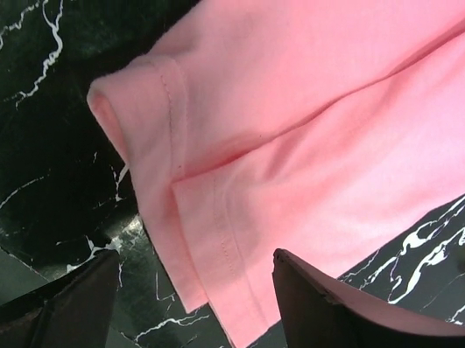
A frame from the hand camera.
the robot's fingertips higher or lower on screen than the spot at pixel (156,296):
higher
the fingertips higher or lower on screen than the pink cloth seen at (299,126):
lower
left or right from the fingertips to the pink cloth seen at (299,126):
right
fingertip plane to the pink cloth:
0.046 m
